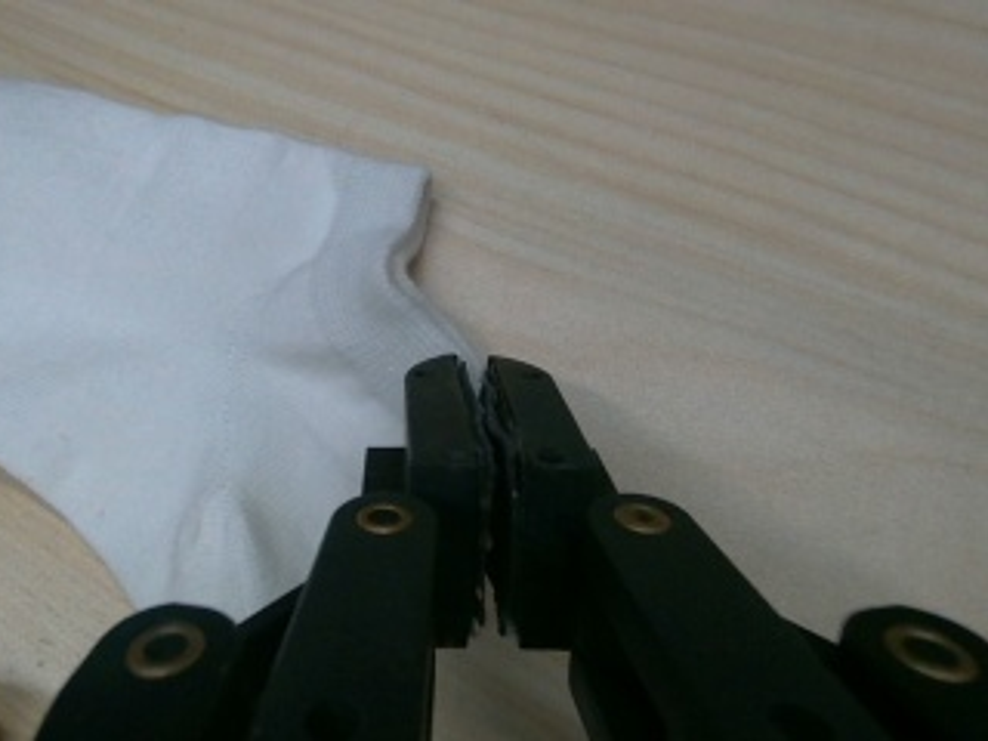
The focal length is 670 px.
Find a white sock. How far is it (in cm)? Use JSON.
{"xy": [94, 276], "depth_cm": 12.0}
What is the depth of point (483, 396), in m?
0.096
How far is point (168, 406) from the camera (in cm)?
10.6
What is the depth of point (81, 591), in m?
0.114
